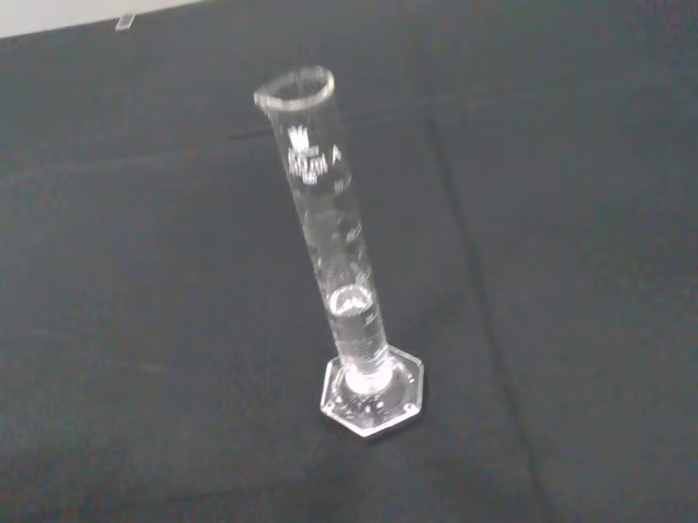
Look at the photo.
**Please tell me the depth of pixel [416, 136] as seen from the camera. In mm, please.**
Roughly 563 mm from the viewpoint.

**What's the straight distance from pixel [574, 240] over to pixel [287, 263] in mm?**
approx 197 mm

**Can you measure pixel [206, 375] to pixel [416, 136] in mm?**
About 273 mm.

**How far does the camera sit from pixel [574, 240] in mm?**
I'd say 445 mm.

**is pixel [206, 375] nearer to camera compared to pixel [254, 32]
Yes or no?**
yes

**In this image, which is closer: pixel [153, 239] or pixel [303, 300]?**
It looks like pixel [303, 300] is nearer.

